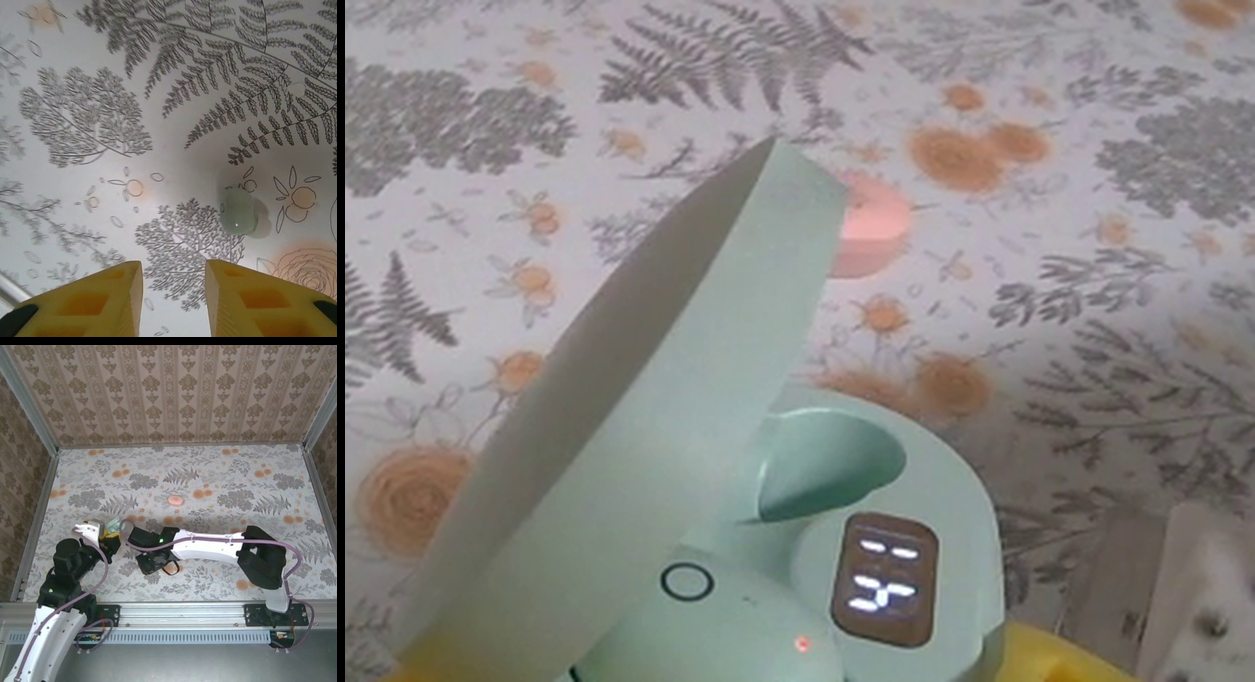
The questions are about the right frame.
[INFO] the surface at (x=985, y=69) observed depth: 0.559 m
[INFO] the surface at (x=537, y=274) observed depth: 0.378 m
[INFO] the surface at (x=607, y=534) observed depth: 0.060 m
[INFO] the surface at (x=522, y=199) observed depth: 0.402 m
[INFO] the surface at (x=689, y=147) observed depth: 0.450 m
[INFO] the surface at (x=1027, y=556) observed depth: 0.347 m
